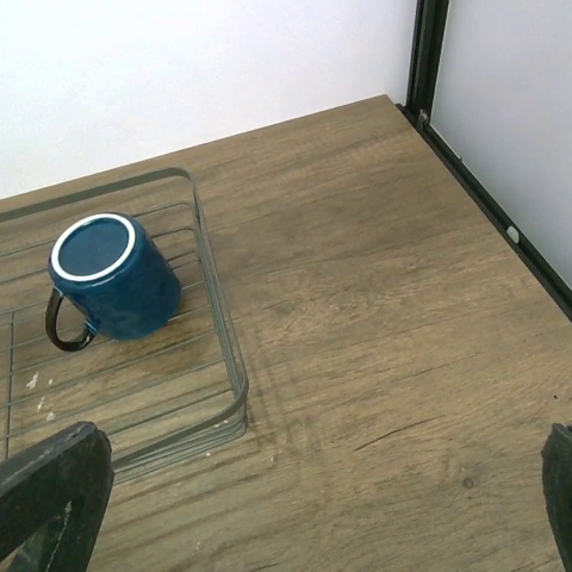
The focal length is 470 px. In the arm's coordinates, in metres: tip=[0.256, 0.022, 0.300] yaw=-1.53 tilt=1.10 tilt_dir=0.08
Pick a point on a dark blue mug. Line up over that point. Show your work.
Dark blue mug: at (112, 280)
Where the gripper would land: below the picture
Gap right in the picture ~ -0.184 m
Gap up in the picture ~ 0.197 m
Picture right, in the arm's axes = (cos(yaw), sin(yaw)) = (cos(-1.53), sin(-1.53)) = (0.041, -0.999)
Picture up, in the arm's axes = (-sin(yaw), cos(yaw)) = (0.999, 0.041)
Move = gap right * picture right + gap up * picture up = -0.184 * (0.041, -0.999) + 0.197 * (0.999, 0.041) = (0.189, 0.192) m
Target = tip + move = (0.256, 0.022) + (0.189, 0.192) = (0.445, 0.214) m
Length of the move = sqrt(0.189**2 + 0.192**2) = 0.269 m
Lined up to begin with (within 0.02 m)? 0.269 >= 0.02, so no
